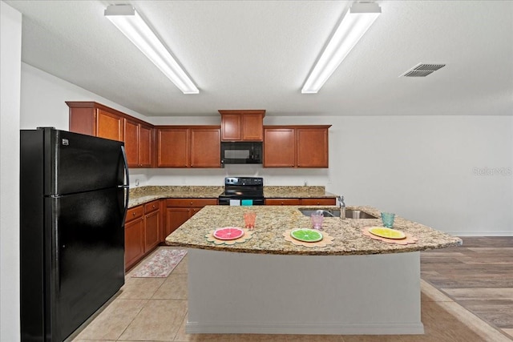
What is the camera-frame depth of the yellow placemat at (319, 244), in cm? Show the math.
Edge pixels: (282, 235), (333, 241)
True size across the line of sight ≈ 33.6 cm
Size in the image = √((333 − 282)² + (241 − 235)²) = 51 px
Focal length ≈ 230 px
Distance = focal length × true size ÷ size in the image = 230 × 33.6 ÷ 51 = 151.5 cm
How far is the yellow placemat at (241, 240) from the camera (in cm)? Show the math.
Edge pixels: (205, 236), (253, 234)
True size across the line of sight ≈ 33.0 cm
Size in the image = √((253 − 205)² + (236 − 234)²) = 48 px
Distance = focal length × true size ÷ size in the image = 230 × 33.0 ÷ 48 = 158.1 cm
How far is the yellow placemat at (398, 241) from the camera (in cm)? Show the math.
Edge pixels: (361, 230), (416, 241)
True size across the line of sight ≈ 37.9 cm
Size in the image = √((416 − 361)² + (241 − 230)²) = 56 px
Distance = focal length × true size ÷ size in the image = 230 × 37.9 ÷ 56 = 155.7 cm
